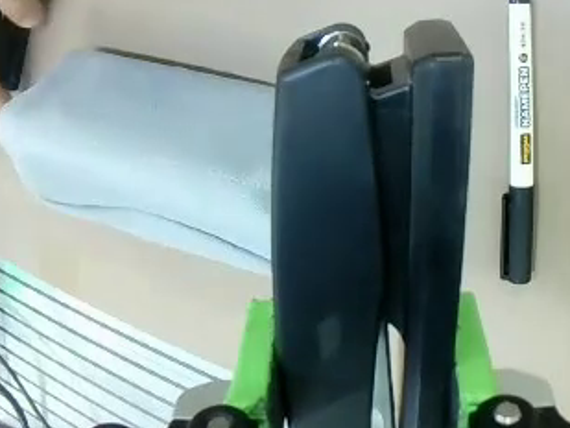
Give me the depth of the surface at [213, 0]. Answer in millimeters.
361 mm
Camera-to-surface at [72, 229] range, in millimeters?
471 mm
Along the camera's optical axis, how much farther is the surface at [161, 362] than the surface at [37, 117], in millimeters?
333 mm
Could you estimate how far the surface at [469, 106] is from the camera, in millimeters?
105 mm
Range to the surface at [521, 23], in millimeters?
279 mm
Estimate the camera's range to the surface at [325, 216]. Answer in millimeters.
115 mm
